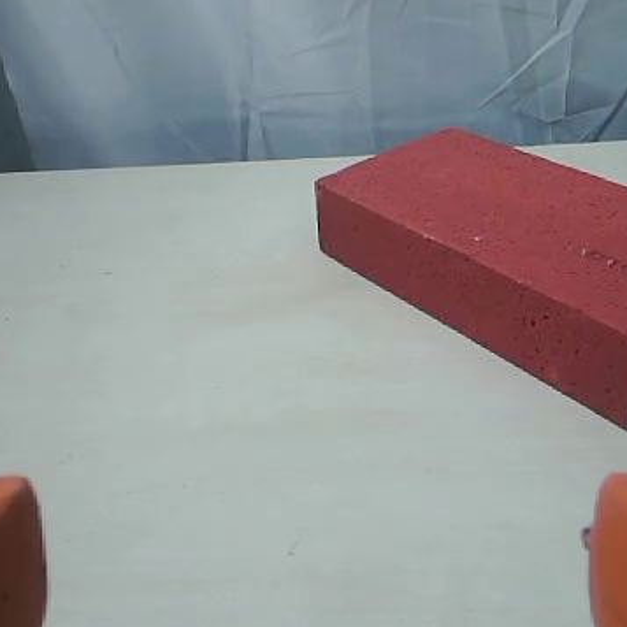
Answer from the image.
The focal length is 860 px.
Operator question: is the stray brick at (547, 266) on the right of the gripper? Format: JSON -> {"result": true}
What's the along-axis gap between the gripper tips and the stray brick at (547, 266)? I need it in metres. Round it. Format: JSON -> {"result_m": 0.31}
